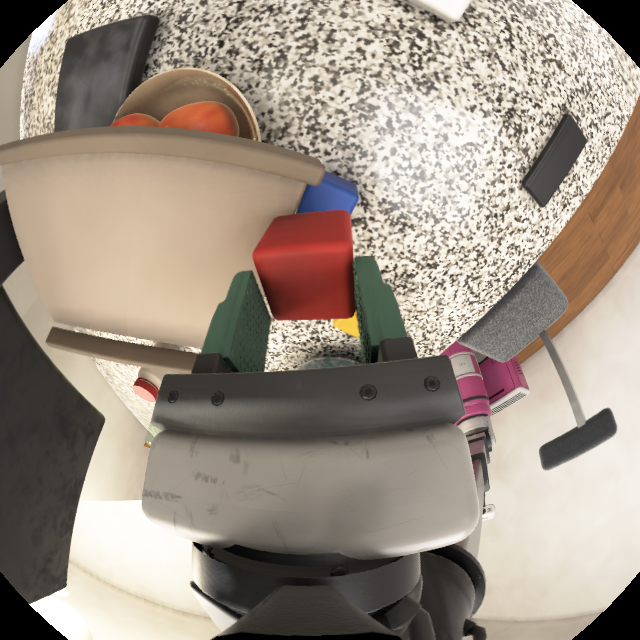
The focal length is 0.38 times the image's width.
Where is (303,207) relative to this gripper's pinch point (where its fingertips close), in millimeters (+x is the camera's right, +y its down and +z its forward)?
(-9, -88, 78)

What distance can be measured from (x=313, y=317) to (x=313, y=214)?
61 millimetres

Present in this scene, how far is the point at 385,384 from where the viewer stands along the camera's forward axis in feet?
0.205

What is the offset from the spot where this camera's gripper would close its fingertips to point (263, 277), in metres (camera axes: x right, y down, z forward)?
(-0.022, -0.006, -0.009)

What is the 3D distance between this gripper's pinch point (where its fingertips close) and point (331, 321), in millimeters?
254

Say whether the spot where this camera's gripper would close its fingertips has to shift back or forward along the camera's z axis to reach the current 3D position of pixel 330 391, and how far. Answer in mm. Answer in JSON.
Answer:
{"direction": "back", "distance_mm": 67}

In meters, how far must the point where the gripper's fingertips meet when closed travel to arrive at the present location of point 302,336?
0.289

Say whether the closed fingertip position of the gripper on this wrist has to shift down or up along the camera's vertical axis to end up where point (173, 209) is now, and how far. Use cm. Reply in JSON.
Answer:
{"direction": "up", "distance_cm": 6.1}

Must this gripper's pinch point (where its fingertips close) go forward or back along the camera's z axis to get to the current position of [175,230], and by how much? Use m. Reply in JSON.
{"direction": "forward", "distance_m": 0.019}

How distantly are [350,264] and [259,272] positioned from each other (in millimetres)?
46

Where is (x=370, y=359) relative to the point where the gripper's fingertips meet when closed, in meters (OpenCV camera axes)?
(0.025, 0.030, -0.044)

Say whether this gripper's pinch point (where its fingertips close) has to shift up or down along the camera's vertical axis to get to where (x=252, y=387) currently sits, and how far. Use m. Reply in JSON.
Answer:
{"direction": "down", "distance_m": 0.035}

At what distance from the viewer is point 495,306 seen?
24.47 inches

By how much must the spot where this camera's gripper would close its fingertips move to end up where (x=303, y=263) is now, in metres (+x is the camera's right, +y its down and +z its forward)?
(-0.001, -0.011, -0.017)

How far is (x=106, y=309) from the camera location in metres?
0.190

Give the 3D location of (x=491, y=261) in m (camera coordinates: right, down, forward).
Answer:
(0.234, -0.080, 0.271)

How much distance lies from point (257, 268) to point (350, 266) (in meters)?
0.046

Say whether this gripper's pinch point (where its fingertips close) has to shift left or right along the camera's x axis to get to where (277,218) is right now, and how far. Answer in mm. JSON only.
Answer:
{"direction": "left", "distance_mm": 19}

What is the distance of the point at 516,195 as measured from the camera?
0.655 feet

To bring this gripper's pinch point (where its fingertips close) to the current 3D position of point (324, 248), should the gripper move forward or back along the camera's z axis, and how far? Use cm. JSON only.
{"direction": "back", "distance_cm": 2.2}
